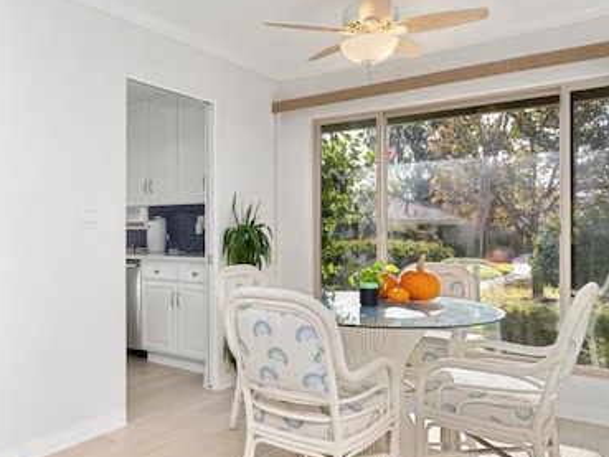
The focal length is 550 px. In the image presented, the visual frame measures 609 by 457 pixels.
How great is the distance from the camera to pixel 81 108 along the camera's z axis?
2989 millimetres

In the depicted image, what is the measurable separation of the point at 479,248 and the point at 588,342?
0.87 meters

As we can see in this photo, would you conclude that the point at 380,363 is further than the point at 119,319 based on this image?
No

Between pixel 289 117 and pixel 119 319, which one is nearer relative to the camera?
pixel 119 319

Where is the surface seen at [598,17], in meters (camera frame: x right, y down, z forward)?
(1.79, -1.30, 3.60)

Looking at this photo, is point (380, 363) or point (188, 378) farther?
point (188, 378)

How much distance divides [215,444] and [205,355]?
127cm

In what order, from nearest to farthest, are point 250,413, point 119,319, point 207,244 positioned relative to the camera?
point 250,413, point 119,319, point 207,244

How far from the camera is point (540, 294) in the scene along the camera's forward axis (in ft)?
12.9

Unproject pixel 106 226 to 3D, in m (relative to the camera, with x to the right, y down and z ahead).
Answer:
(-1.17, -0.01, 3.15)

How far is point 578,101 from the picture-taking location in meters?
3.78

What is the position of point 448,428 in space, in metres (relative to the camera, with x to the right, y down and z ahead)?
(0.62, 0.88, 2.55)

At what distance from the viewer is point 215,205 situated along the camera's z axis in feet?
13.4

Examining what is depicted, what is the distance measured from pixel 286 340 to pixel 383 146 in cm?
272

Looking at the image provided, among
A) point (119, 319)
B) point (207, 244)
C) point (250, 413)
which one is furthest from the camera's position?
point (207, 244)

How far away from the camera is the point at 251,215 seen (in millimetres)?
4474

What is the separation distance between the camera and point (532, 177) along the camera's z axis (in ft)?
12.8

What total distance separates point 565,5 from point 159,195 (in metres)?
3.48

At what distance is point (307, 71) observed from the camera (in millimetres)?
4685

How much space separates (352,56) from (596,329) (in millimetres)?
2352

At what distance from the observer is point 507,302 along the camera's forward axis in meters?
4.03

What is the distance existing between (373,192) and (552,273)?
1.40 meters

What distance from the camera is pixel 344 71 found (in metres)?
4.59
